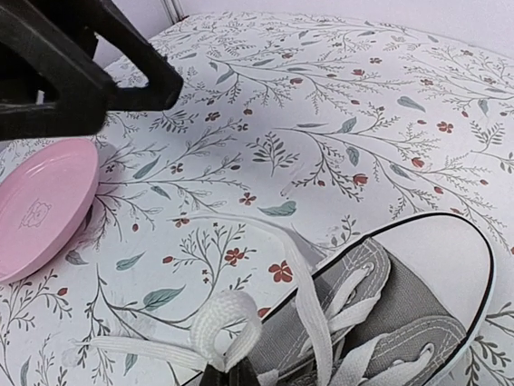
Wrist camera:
### Which side should I shove the round pink plate seen at <37, 208> from, right or left, so it slides out of the frame across the closer side edge?
Right

### Would a small leftward shift of the gripper, as seen by the wrist camera, take it toward or away from the shoe seen at <370, 332>?
Away from

